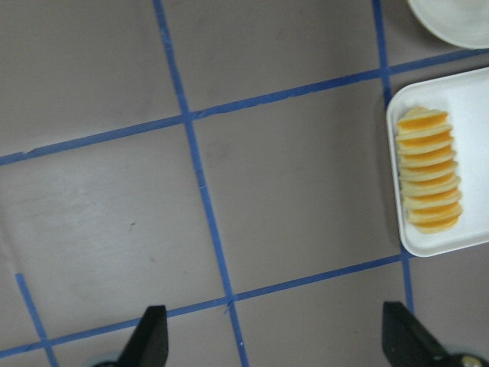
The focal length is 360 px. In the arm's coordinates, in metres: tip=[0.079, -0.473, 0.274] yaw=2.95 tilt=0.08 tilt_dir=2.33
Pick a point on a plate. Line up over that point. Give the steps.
Plate: pixel (461, 95)
Spot straight below the gripper: (241, 194)
Error right in the picture ~ 0.271 m
Error up in the picture ~ 0.116 m
Picture right, in the arm's axes = (cos(yaw), sin(yaw)) = (cos(2.95), sin(2.95)) = (-0.982, 0.190)
Picture up, in the arm's axes = (-sin(yaw), cos(yaw)) = (-0.190, -0.982)
Move = error right * picture right + error up * picture up = 0.271 * (-0.982, 0.190) + 0.116 * (-0.190, -0.982) = (-0.288, -0.062) m
Target = tip + move = (0.079, -0.473) + (-0.288, -0.062) = (-0.209, -0.535) m
Length of the move = sqrt((-0.288)**2 + (-0.062)**2) = 0.295 m
Lined up to begin with (within 0.02 m)? 0.295 >= 0.02, so no
